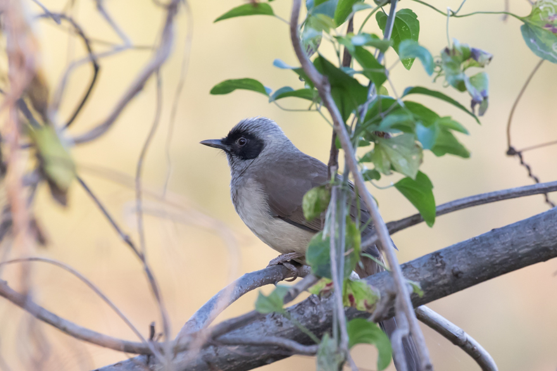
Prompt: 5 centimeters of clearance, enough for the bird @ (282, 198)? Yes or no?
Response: No

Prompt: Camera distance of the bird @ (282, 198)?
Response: 65 centimeters

